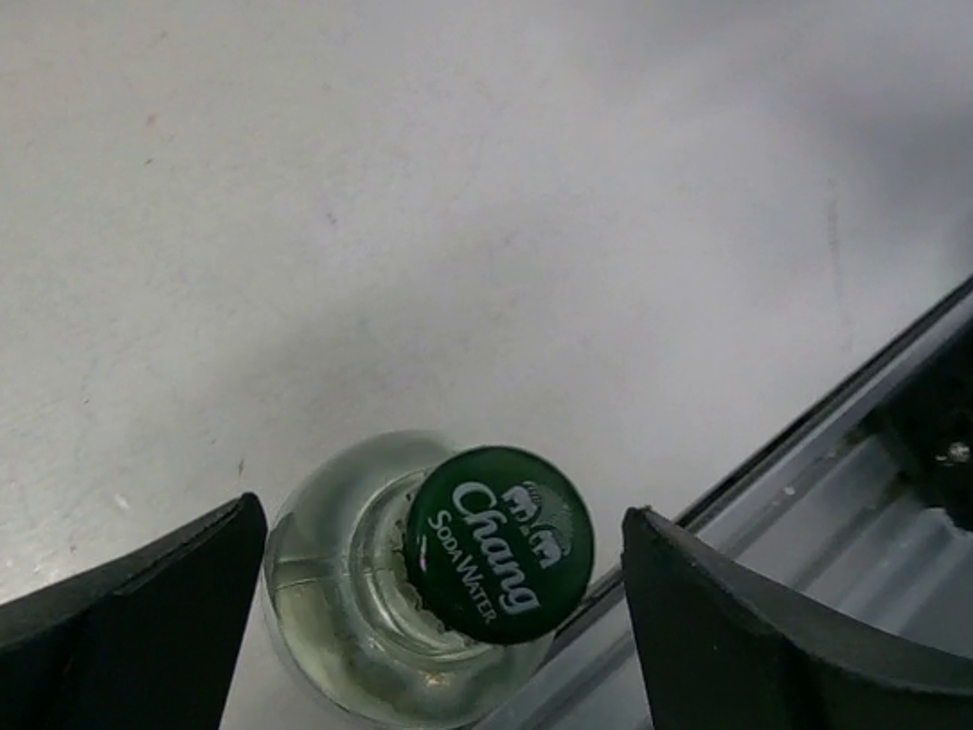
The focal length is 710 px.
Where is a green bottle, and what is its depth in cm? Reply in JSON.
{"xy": [428, 565], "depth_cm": 9.2}
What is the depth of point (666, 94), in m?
0.355
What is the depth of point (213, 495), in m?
0.245
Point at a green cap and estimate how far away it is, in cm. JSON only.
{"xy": [500, 538], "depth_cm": 9.4}
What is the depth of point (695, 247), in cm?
33.3
